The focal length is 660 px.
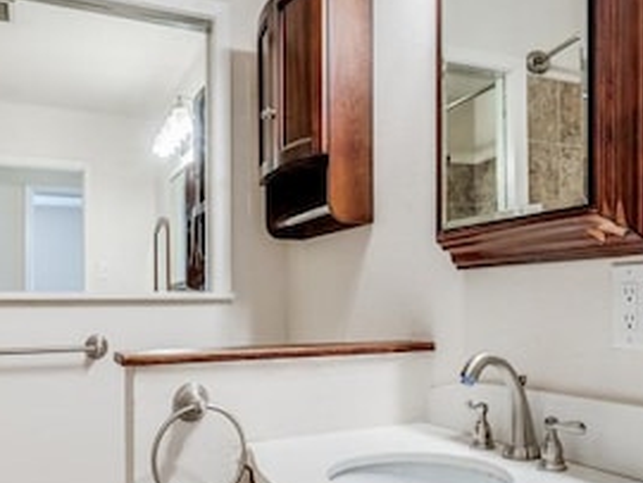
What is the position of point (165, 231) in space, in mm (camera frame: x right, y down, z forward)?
(-492, -21, 2284)

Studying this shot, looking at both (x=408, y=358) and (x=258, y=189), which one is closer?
(x=408, y=358)

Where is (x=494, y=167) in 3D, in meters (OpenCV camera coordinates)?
(0.33, -0.14, 1.23)

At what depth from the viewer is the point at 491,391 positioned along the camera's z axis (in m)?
1.23

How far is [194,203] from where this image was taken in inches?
90.8

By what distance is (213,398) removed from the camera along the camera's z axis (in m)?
1.24

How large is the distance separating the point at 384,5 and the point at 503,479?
47.8 inches

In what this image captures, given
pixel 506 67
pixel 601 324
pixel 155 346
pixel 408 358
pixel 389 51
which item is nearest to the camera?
pixel 601 324

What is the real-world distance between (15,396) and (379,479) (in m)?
1.22

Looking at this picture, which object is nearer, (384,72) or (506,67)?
(506,67)

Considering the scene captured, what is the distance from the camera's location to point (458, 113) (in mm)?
1350

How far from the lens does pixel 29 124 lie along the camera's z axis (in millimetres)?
2200

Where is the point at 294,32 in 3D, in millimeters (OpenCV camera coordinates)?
(-58, -562, 1884)

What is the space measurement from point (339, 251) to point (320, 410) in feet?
2.32

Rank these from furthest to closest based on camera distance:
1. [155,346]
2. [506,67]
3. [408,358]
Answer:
[155,346], [408,358], [506,67]

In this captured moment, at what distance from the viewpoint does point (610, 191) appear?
913 millimetres

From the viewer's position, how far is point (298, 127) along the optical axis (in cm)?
183

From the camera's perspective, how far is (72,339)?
203 centimetres

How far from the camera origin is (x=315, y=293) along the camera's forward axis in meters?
2.11

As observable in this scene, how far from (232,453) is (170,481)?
0.12m

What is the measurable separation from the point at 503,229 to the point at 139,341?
1.33m

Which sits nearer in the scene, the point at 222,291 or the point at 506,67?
the point at 506,67

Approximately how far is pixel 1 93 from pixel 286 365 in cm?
139
